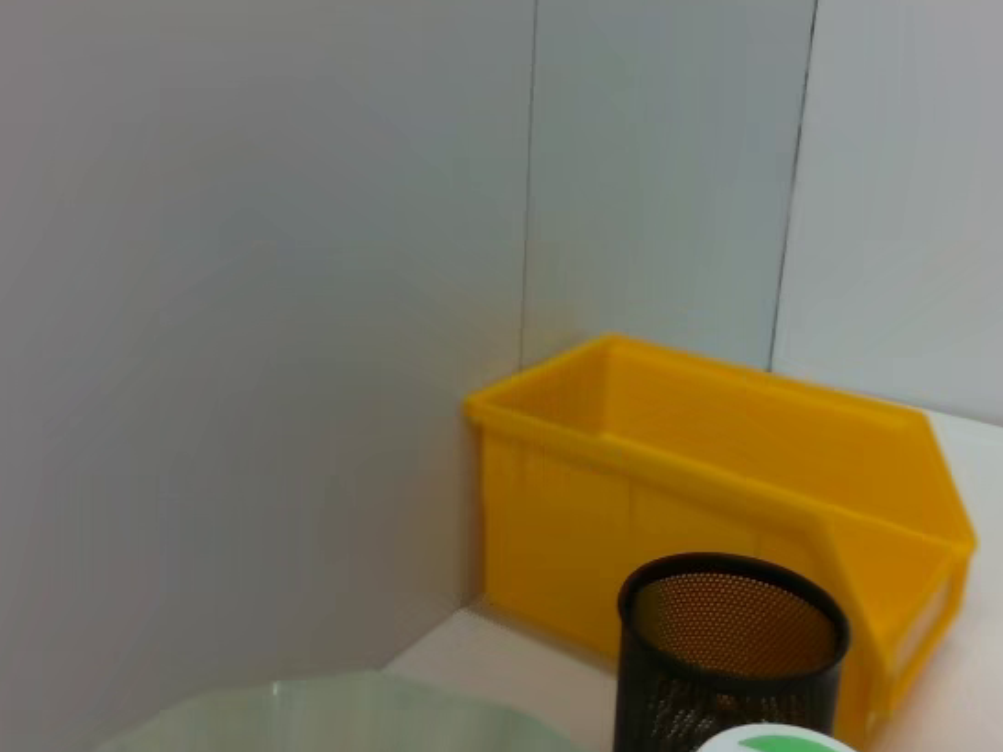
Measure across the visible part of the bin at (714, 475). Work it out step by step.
Actual size ≈ 24.9 cm
Opposite edges: (475, 445), (960, 603)
Apparent size = √((960 − 475)² + (603 − 445)²) = 510 px
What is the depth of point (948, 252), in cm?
86.5
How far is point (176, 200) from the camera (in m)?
0.379
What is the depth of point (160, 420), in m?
0.394
